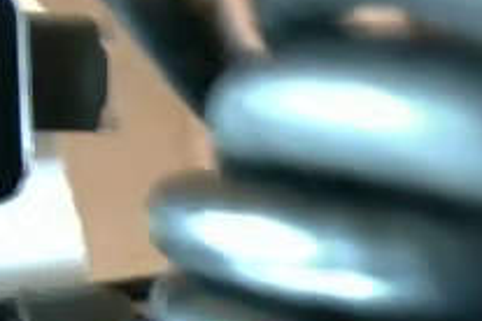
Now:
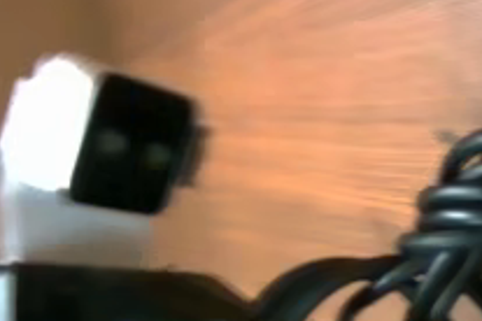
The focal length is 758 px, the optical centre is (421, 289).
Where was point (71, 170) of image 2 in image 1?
moved
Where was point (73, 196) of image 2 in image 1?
moved
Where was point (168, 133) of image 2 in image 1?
moved
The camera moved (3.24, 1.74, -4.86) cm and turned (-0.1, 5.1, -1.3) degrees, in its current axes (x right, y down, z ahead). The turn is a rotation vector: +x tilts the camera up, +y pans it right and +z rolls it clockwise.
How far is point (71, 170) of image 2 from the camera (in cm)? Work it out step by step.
Same point in image 1: it moved, so can't triangulate
Depth by eye ≈ 22.5 cm
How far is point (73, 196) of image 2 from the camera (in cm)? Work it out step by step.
Same point in image 1: it moved, so can't triangulate
Depth by eye ≈ 22.9 cm
